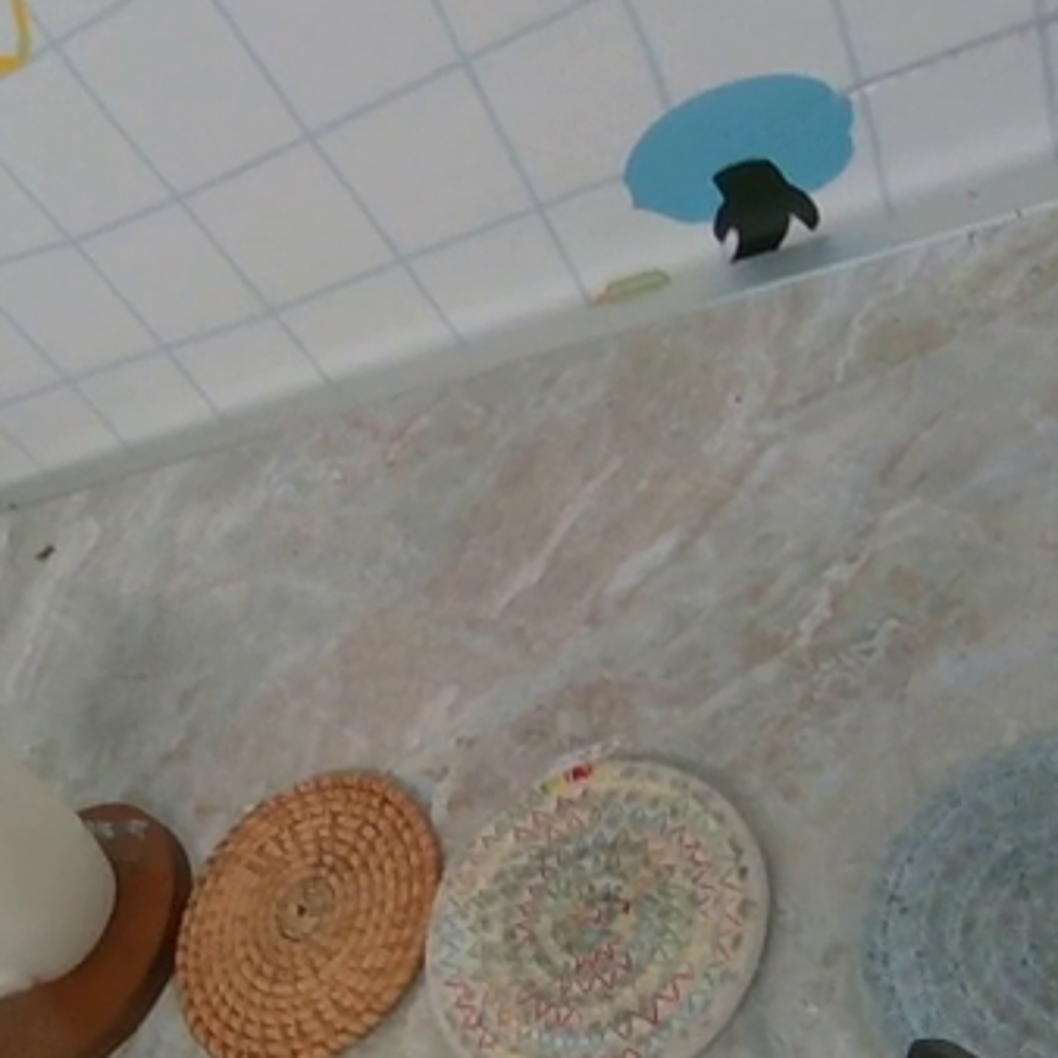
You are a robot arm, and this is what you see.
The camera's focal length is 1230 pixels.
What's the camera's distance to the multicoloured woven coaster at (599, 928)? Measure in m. About 0.352 metres from the camera.
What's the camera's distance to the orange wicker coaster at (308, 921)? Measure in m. About 0.415 metres from the camera.
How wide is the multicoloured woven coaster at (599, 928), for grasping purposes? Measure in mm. My estimate is 105 millimetres.
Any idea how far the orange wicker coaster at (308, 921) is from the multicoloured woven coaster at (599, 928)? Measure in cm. Just about 10.9 centimetres.
